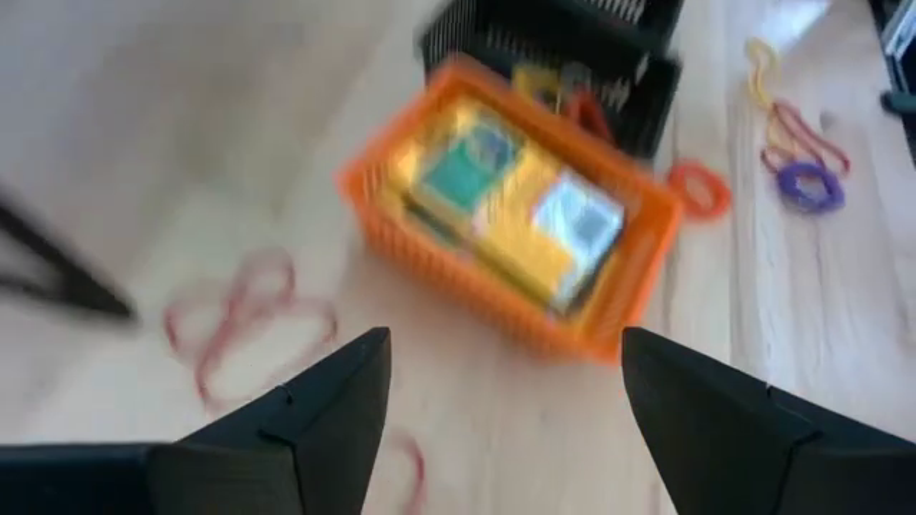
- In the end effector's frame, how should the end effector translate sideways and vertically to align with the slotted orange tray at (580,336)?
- Right by 1.9 in, then down by 2.2 in.
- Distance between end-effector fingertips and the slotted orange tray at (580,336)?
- 4.9 in.
